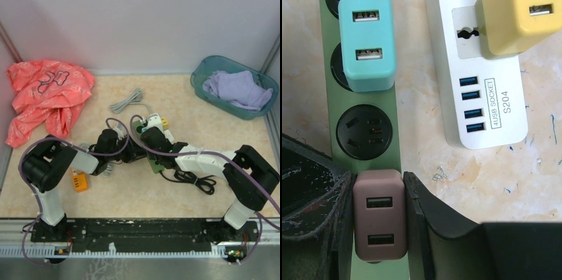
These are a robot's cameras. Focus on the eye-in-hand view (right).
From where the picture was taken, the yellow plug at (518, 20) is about 13.1cm away.
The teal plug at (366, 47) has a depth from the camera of 11.5cm.
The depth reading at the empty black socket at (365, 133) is 16.1cm.
